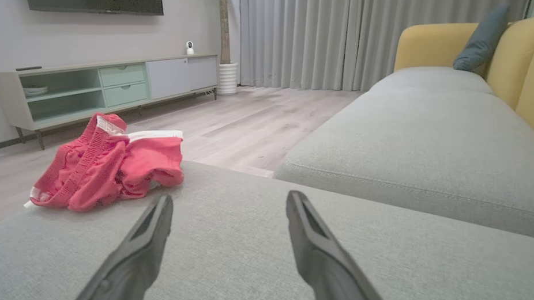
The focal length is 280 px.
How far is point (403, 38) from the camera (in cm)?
237.6
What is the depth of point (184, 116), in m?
2.63
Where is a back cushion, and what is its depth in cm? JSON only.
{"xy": [523, 35], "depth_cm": 122.0}
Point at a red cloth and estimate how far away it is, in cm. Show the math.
Pixel: (106, 166)
Opposite edges: (51, 164), (181, 158)
Span in the image = √((181 - 51)² + (164 - 158)²) = 130 px
Actual span ≈ 19.1 cm
Distance = focal length · actual span / span in the image = 280 · 19.1 / 130 = 41.1 cm
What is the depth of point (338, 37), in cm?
338.2
